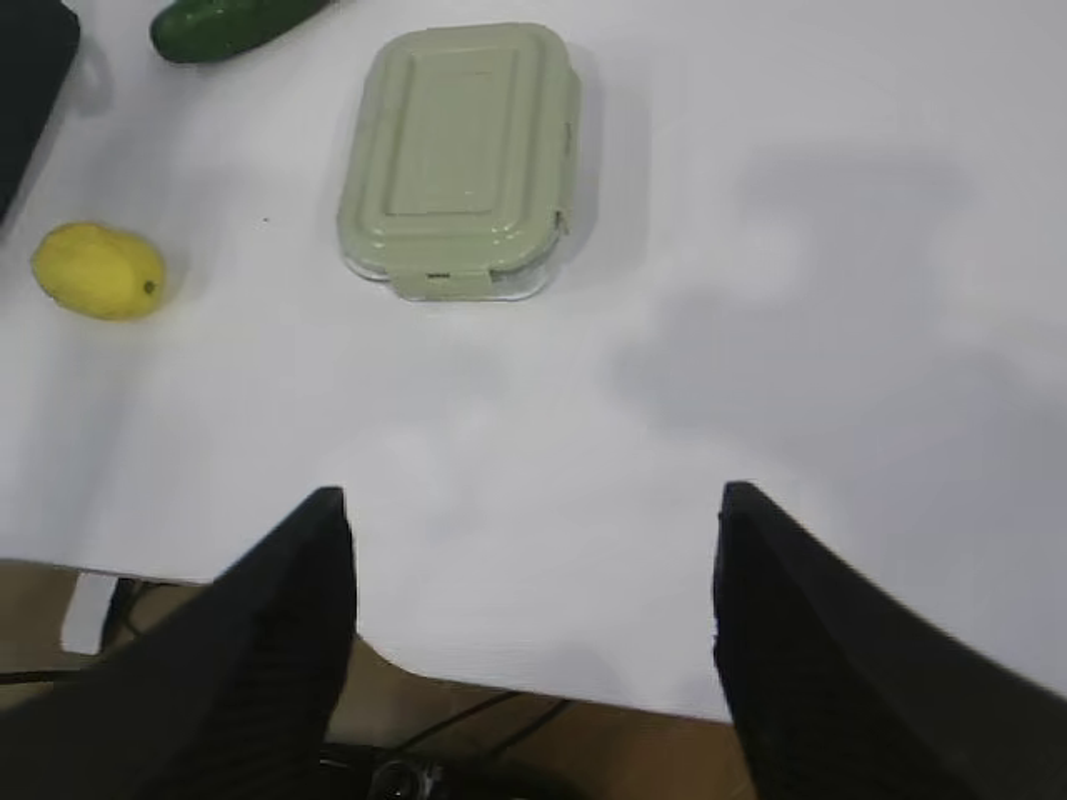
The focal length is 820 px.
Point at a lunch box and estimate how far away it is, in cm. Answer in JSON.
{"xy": [462, 159], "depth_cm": 37.0}
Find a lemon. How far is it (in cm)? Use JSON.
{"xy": [99, 270], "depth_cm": 40.2}
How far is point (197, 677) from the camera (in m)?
0.073
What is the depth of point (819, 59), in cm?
43.6
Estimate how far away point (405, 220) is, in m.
0.361
